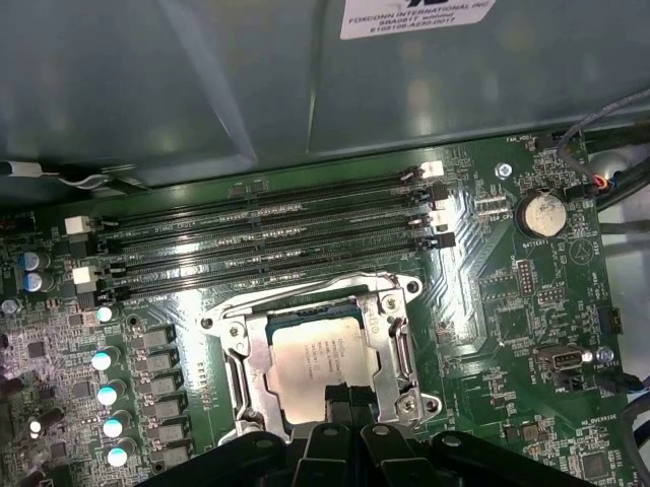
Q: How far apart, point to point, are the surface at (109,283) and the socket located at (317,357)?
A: Close to 94mm.
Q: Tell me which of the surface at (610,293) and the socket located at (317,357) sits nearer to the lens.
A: It looks like the socket located at (317,357) is nearer.
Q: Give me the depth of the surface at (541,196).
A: The camera is 186mm from the surface at (541,196).
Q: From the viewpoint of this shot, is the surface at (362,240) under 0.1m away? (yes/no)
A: no
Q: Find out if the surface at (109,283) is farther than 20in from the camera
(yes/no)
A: no
